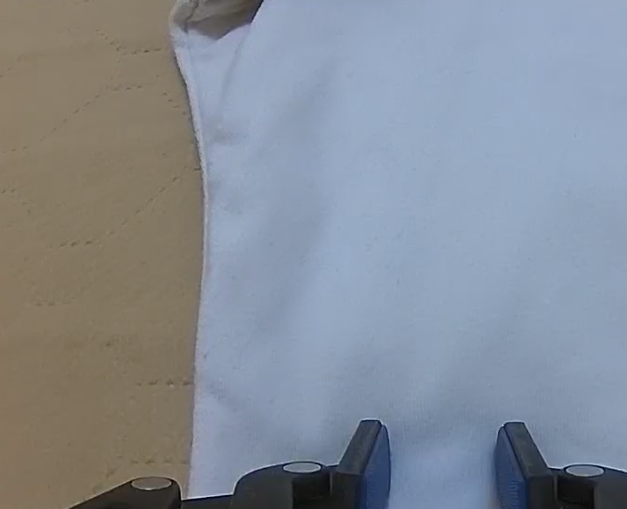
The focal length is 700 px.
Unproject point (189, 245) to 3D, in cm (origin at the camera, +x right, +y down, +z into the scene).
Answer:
(-4.1, -0.3, 22.1)

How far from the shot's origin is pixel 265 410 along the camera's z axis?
16.3 cm

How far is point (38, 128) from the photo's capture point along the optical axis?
266 millimetres

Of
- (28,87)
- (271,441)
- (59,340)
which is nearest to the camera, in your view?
(271,441)

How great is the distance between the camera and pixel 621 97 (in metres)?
0.208

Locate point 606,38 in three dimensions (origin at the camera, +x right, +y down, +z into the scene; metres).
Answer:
(0.103, -0.080, 0.225)

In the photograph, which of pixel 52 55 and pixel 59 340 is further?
pixel 52 55

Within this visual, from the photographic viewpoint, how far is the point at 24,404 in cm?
20.0

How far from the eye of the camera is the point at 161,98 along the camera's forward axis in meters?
0.262

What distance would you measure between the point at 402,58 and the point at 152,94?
0.101 metres

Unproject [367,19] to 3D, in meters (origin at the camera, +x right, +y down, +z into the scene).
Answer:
(0.017, -0.086, 0.243)

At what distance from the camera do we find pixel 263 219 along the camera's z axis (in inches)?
7.76

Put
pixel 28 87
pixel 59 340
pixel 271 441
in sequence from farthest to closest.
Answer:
1. pixel 28 87
2. pixel 59 340
3. pixel 271 441

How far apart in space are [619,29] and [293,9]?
0.402 ft

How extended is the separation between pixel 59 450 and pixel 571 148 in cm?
17.8

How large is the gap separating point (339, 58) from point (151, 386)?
12.6 centimetres

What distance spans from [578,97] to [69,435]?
19.2cm

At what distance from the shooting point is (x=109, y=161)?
0.817 ft

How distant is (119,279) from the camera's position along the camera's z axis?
219 millimetres

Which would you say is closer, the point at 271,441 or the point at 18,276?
the point at 271,441

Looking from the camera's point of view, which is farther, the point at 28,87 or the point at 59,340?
the point at 28,87

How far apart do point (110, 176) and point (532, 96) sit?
0.151 metres

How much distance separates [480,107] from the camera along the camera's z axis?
21.3cm
